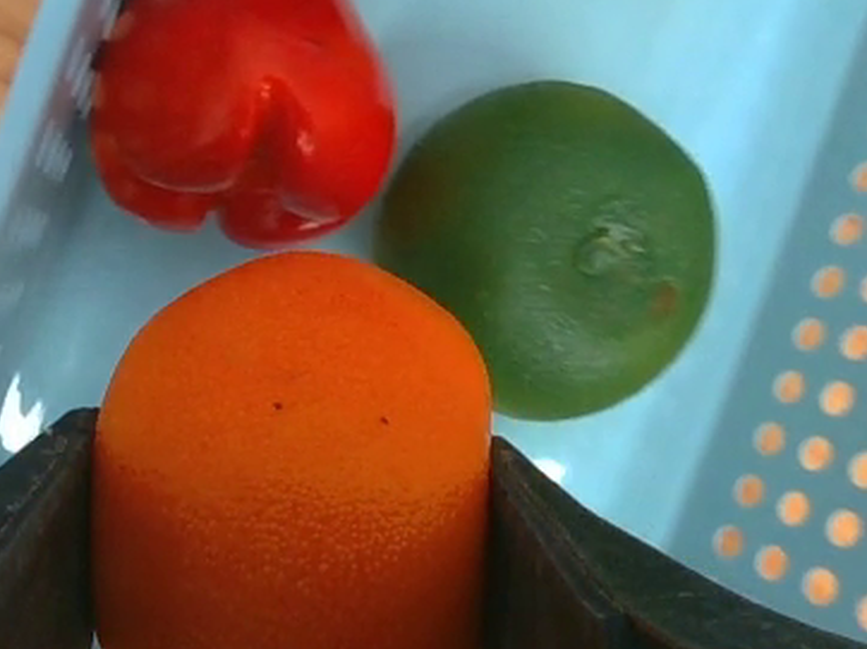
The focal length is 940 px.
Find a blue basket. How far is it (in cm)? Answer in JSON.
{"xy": [839, 56], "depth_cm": 26.3}
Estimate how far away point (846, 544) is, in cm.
21.7
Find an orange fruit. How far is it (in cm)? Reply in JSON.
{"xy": [290, 468], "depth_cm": 11.3}
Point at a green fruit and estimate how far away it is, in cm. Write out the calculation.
Pixel: (547, 211)
Endpoints: (455, 114), (662, 368)
Apparent size = sqrt((662 - 455)^2 + (368 - 114)^2) = 328 px
Actual size ≈ 7.1 cm
Distance from the camera = focal length * actual size / apparent size = 940 * 7.1 / 328 = 20.3 cm
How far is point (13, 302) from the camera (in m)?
0.199
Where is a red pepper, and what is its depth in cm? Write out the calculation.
Pixel: (243, 108)
Endpoints: (89, 123), (352, 6)
Apparent size = sqrt((352 - 89)^2 + (123 - 6)^2) = 288 px
Actual size ≈ 5.7 cm
Distance from the camera = focal length * actual size / apparent size = 940 * 5.7 / 288 = 18.6 cm
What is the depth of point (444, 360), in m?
0.124
